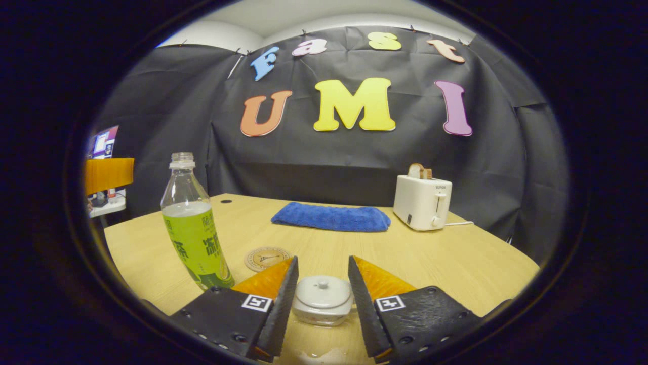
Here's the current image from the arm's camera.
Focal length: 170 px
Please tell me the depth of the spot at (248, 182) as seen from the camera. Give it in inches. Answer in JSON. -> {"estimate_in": 34.9}
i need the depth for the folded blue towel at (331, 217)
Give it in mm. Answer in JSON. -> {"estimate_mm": 532}
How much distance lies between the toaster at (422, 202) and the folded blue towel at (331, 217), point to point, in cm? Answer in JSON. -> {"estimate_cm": 28.6}
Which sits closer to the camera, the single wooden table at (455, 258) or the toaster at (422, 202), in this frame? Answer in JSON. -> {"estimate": "single wooden table"}
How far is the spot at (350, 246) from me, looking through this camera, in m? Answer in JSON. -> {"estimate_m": 0.355}
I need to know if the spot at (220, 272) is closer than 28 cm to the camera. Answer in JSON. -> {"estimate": true}
